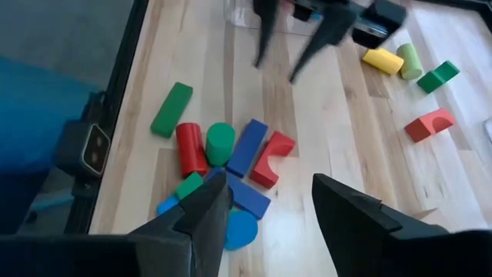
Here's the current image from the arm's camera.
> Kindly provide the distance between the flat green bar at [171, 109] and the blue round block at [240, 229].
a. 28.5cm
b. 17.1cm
b. 17.1cm
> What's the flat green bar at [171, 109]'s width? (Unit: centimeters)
2.5cm
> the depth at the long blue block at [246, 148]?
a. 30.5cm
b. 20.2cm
a. 30.5cm
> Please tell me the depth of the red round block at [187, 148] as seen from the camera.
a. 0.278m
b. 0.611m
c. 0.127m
a. 0.278m
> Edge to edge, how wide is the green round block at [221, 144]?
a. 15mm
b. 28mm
b. 28mm
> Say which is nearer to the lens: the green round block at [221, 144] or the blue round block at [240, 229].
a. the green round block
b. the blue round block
b. the blue round block
